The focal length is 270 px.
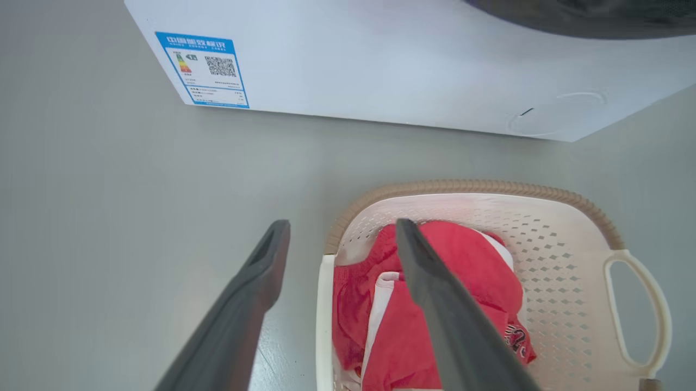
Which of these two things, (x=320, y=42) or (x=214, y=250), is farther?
(x=214, y=250)

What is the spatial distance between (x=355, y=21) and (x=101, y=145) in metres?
0.30

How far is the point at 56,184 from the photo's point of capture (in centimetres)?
26.8

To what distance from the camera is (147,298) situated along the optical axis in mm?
283

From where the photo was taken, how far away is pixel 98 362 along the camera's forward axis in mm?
263

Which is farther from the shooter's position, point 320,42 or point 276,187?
point 276,187

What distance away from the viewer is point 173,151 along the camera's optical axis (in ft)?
0.94

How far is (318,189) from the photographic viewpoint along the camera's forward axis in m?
0.29

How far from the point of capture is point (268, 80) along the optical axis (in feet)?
0.78

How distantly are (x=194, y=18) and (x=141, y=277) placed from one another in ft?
0.88

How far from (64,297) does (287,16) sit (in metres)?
0.37

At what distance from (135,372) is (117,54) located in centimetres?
34.6

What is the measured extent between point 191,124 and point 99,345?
0.834ft

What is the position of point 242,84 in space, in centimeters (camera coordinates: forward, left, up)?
(24.4, 9.2, 9.5)

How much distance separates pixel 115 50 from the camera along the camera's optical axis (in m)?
0.29

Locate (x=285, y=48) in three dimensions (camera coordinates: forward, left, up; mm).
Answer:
(204, 45, 108)

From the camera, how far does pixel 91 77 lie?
0.929 ft

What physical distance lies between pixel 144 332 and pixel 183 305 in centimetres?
5.1

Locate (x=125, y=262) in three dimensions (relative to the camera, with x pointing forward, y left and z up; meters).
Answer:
(0.289, 0.241, -0.083)

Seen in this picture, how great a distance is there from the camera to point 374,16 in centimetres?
17.3
